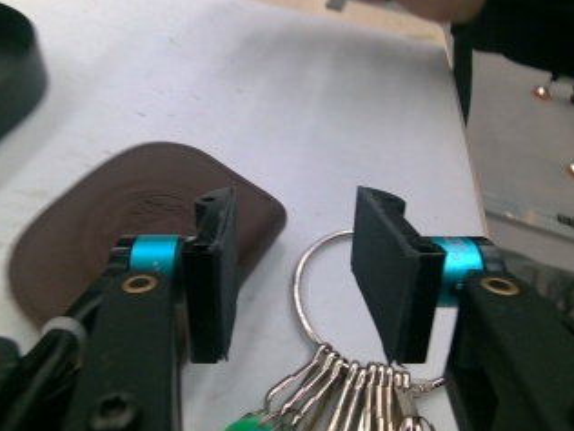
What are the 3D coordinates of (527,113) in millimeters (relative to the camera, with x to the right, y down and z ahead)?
(937, -397, 1593)

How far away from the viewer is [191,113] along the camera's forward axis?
26.3 cm

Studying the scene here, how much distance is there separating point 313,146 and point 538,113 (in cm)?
169.7

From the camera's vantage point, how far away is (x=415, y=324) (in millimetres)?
82

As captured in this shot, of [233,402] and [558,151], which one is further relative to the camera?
[558,151]

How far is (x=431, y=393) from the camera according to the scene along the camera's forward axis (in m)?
0.167

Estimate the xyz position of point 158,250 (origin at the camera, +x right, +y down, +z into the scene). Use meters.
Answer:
(-0.027, 0.007, 0.081)

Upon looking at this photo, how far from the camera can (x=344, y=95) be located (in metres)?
0.310

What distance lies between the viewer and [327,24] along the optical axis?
15.47 inches

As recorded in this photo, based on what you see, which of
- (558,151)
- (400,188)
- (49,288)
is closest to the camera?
(49,288)

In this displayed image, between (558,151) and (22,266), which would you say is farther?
(558,151)

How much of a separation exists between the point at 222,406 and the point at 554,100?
2013mm

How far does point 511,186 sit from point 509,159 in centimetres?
14.9

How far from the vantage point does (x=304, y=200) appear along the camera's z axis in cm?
22.8

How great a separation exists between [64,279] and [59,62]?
0.681ft

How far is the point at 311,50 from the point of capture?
1.153 feet

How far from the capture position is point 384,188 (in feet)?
0.809

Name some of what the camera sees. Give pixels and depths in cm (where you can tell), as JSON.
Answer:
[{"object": "pouch", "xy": [122, 217], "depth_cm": 16.3}, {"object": "keys", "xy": [349, 380], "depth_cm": 16.4}, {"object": "ring", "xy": [313, 279]}]
